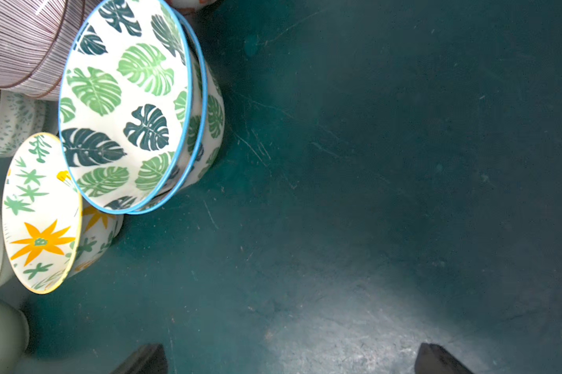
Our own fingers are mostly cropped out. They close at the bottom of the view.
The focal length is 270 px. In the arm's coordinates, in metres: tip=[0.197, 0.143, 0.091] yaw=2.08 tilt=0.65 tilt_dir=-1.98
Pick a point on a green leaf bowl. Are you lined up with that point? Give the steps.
Green leaf bowl: at (128, 98)
Spot straight below the gripper: (335, 300)
Offset right in the picture ≈ -0.158 m
Offset up in the picture ≈ 0.140 m
Picture right, in the arm's axes = (cos(yaw), sin(yaw)) = (cos(2.08), sin(2.08)) = (-0.487, 0.873)
Picture up, in the arm's axes = (-sin(yaw), cos(yaw)) = (-0.873, -0.487)
Move = offset right × picture right + offset up × picture up = -0.158 × (-0.487, 0.873) + 0.140 × (-0.873, -0.487) = (-0.045, -0.206) m
Target = tip + move = (0.197, 0.143) + (-0.045, -0.206) = (0.152, -0.063) m
Length of the move = √((-0.045)² + (-0.206)²) = 0.211 m
Lined up (within 0.02 m)? 0.211 ≥ 0.02, so no
